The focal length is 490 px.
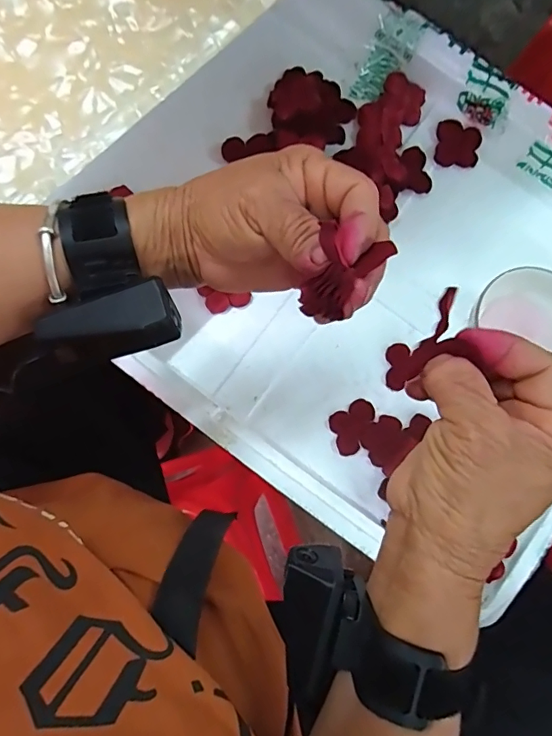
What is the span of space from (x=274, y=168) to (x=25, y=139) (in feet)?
0.555

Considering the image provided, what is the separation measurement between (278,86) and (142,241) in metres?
0.354

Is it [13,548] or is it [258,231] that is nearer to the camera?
[13,548]

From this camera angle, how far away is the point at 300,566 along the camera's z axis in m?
0.240

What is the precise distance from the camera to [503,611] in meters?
0.416

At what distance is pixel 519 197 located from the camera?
522 millimetres

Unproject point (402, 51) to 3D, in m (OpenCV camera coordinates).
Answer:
(0.131, -0.327, 0.502)

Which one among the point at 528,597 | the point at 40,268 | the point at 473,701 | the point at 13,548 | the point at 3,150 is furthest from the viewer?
the point at 528,597

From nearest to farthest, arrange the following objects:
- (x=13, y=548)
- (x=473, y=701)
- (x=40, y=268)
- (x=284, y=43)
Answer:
(x=13, y=548) → (x=473, y=701) → (x=40, y=268) → (x=284, y=43)

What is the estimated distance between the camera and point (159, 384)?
0.435 meters

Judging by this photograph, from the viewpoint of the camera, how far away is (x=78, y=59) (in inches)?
12.17

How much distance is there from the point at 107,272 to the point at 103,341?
0.039 metres

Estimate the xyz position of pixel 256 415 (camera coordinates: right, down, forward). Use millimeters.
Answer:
(-19, 47, 481)

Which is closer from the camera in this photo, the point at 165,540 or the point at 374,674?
the point at 374,674

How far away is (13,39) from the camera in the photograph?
1.013 ft

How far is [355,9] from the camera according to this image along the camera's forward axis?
0.498 metres

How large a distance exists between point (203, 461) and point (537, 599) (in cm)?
50.8

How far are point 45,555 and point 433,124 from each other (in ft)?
1.776

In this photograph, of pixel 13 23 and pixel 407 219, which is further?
pixel 407 219

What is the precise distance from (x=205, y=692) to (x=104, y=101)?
32.8cm

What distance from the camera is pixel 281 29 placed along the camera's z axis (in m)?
0.487

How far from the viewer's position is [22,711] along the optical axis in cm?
15.4

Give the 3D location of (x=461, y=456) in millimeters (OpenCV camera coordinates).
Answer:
(76, 37, 200)
